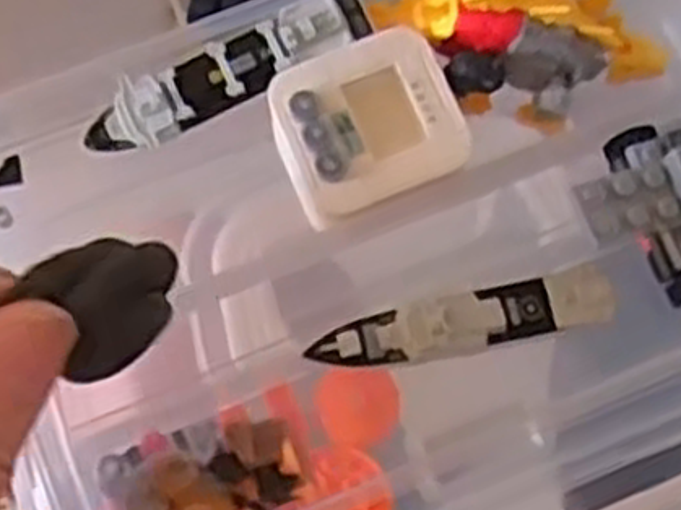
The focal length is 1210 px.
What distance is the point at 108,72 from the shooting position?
0.986ft

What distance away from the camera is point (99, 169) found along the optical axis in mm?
399

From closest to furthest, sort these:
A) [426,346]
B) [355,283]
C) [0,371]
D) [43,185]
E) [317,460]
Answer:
[0,371], [426,346], [317,460], [43,185], [355,283]

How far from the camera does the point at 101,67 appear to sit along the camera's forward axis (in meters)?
0.300

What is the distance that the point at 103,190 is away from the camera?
1.313 feet

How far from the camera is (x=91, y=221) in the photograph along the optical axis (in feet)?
1.317

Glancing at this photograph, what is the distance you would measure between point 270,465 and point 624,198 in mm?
100

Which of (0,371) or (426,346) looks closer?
(0,371)

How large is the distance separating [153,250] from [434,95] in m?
0.082

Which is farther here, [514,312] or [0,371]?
[514,312]

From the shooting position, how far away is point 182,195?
405 millimetres

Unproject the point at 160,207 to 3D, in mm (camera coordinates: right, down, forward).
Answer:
(-60, -16, 405)

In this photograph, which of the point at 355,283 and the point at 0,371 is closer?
the point at 0,371

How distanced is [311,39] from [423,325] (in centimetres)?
7.5

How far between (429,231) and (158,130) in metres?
0.183

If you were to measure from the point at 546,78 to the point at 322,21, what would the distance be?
58 mm

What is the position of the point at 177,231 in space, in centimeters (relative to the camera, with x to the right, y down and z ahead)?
(-5.5, -0.8, 40.5)

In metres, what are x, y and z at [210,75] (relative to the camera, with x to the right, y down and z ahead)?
(-0.032, -0.045, 0.300)

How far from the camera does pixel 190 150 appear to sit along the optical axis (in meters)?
0.405

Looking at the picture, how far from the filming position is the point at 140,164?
1.321 feet

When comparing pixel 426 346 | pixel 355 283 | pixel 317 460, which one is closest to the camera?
pixel 426 346

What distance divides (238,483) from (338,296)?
182 millimetres

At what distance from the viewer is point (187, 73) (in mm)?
300
